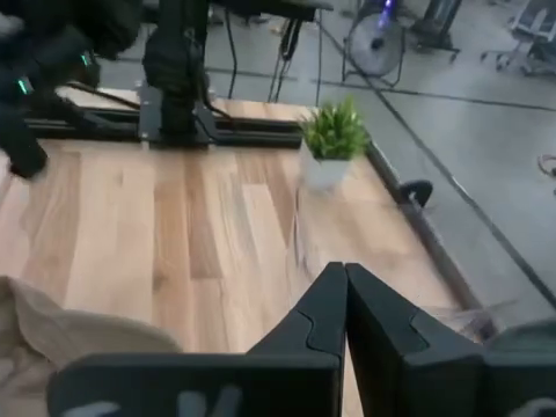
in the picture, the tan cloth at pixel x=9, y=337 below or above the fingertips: Below.
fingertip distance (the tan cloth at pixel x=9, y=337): 360 mm.
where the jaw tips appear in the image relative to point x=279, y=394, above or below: Above.
